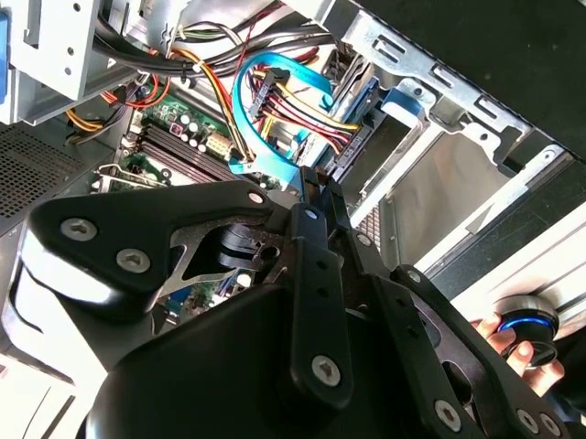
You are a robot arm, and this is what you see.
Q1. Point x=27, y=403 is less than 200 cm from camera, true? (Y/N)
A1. Y

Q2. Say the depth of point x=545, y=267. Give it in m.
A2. 0.380 m from the camera.

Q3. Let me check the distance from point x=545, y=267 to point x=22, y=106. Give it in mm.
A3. About 468 mm, straight-line.

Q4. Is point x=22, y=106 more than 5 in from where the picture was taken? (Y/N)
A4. Y

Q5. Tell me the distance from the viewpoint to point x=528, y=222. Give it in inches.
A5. Around 6.3 in.

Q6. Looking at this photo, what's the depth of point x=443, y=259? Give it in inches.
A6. It's 7.2 in away.

